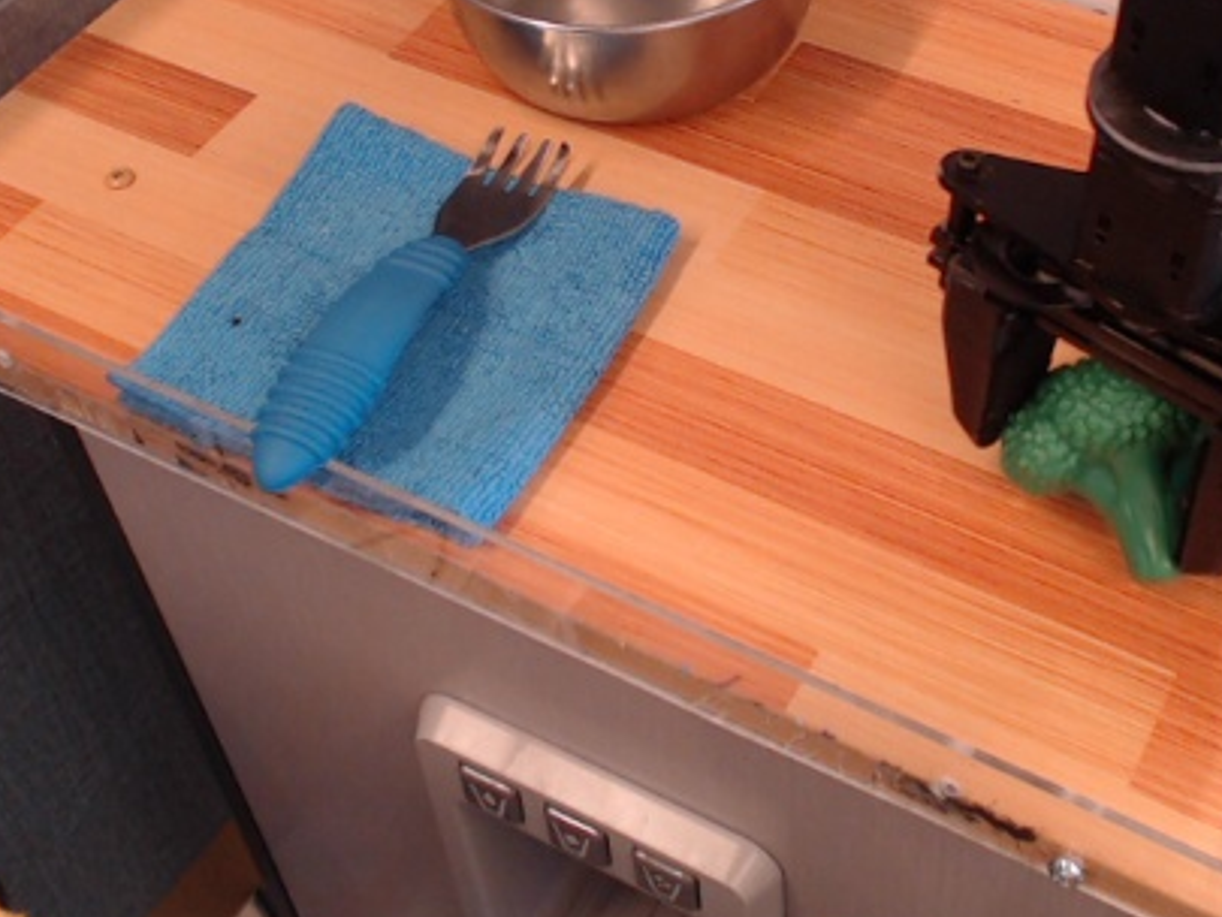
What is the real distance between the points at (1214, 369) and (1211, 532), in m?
0.035
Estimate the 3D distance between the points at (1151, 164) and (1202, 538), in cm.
9.7
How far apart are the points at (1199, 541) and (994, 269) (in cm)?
7.1
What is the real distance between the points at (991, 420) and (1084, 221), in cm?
7.2
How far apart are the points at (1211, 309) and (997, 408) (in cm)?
6.9
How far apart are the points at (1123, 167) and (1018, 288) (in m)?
0.053
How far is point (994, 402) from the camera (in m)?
0.409
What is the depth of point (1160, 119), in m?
0.331
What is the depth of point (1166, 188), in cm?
33.9
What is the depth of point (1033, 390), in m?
0.427
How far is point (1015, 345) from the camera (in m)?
0.402
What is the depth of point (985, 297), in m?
0.385
